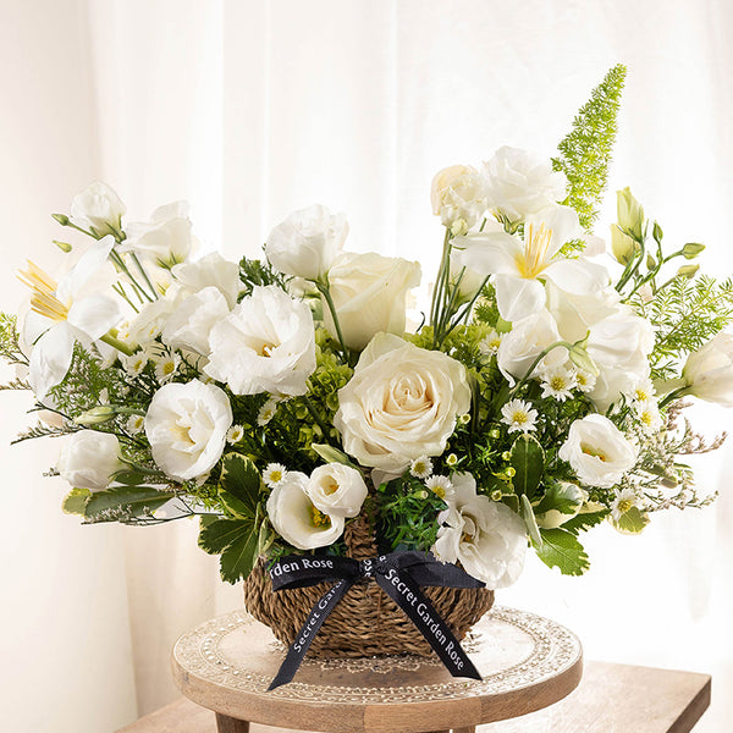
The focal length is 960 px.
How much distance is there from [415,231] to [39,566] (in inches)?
31.1

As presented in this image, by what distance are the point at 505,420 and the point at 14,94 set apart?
110 centimetres

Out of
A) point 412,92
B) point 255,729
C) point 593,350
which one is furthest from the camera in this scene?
point 412,92

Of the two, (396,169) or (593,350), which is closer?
(593,350)

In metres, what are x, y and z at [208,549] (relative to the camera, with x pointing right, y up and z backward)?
(-0.12, -0.14, -0.75)

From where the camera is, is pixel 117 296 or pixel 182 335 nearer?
pixel 182 335

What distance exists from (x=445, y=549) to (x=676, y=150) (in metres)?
0.91

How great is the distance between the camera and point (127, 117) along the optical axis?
167 centimetres

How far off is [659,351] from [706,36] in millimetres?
776

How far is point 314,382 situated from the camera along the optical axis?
758 mm

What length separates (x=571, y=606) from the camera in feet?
4.77

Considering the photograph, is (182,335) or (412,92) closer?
(182,335)

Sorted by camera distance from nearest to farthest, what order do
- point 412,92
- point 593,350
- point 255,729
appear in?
point 593,350, point 255,729, point 412,92

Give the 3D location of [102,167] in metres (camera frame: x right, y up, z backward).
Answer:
(-0.47, 0.35, -1.69)

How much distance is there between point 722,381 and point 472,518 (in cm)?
23

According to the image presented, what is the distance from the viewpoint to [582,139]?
0.85m

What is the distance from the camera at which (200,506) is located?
81 cm

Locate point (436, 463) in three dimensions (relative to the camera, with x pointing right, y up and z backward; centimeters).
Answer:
(6, -8, -76)

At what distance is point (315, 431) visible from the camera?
75 cm

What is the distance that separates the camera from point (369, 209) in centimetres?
154

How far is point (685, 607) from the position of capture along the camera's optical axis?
1.39m

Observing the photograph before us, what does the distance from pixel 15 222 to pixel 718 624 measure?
3.94 feet

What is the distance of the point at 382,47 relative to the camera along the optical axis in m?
1.55
